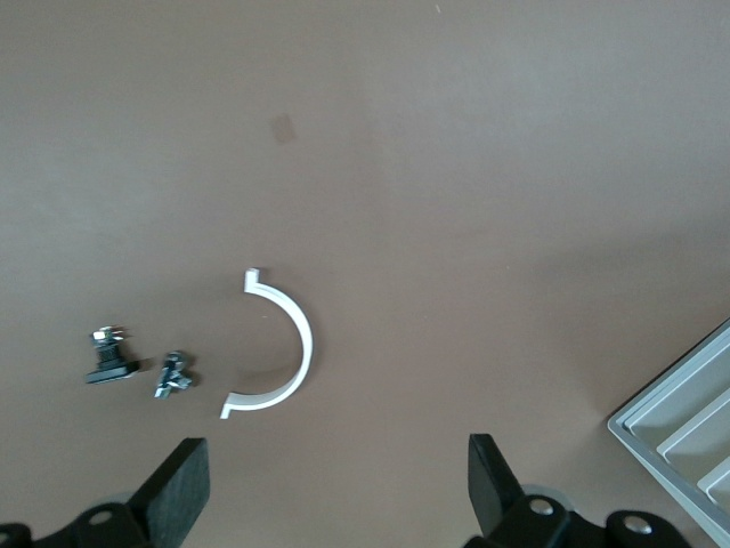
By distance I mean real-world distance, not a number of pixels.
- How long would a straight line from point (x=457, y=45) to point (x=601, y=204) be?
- around 254 millimeters
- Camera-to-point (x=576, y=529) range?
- around 101 millimeters
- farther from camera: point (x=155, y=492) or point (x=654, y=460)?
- point (x=654, y=460)
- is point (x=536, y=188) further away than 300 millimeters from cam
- yes
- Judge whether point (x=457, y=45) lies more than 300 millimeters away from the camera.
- yes
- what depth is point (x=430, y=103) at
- around 500 millimeters
